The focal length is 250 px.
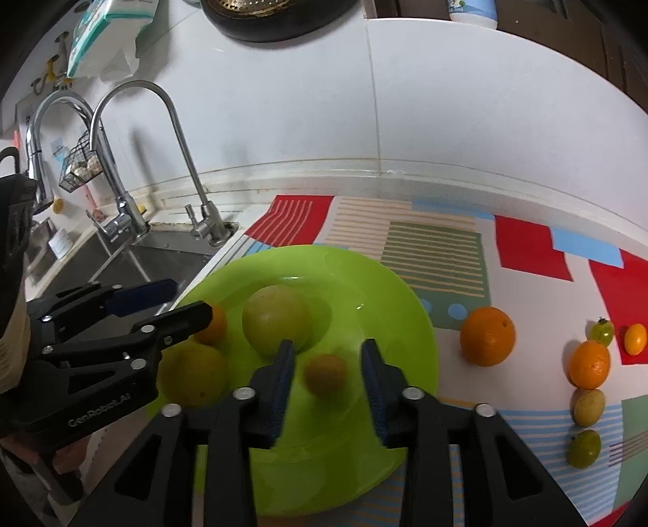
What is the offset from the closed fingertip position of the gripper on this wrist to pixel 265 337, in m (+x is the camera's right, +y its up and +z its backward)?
(-0.041, 0.000, -0.022)

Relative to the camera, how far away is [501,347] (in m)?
0.126

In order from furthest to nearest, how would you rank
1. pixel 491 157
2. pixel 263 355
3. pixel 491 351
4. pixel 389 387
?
pixel 491 157
pixel 263 355
pixel 491 351
pixel 389 387

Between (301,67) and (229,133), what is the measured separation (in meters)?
0.156

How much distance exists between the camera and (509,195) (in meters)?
0.230

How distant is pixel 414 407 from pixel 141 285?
0.575ft

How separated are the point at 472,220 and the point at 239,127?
0.341 meters

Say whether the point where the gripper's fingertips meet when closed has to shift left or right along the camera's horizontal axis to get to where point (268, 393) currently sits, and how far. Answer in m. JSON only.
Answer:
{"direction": "left", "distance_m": 0.021}

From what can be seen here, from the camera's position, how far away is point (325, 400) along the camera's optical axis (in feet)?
0.471

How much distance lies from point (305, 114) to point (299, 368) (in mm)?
288

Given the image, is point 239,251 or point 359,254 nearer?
point 359,254

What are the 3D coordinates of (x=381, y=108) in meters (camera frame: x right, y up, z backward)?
(0.062, 0.196, -0.234)

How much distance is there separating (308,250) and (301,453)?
17.0 cm

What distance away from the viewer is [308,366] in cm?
14.1

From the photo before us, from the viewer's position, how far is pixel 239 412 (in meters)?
0.066

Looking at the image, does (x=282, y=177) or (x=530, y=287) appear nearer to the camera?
(x=530, y=287)

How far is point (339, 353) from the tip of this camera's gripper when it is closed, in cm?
4.1

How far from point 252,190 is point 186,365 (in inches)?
12.09

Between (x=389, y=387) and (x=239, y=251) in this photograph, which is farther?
(x=239, y=251)

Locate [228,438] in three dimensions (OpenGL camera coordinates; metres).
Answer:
(-0.027, -0.044, -0.054)

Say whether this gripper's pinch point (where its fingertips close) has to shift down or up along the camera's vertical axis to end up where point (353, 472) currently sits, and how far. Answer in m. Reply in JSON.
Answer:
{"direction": "down", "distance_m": 0.064}

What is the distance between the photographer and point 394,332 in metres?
0.163

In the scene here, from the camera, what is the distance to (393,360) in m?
0.149

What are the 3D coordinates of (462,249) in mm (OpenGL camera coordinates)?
(139, 31, -230)

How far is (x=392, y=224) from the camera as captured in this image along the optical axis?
27.1 centimetres

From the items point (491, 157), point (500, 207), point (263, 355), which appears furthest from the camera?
point (500, 207)

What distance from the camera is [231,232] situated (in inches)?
13.45
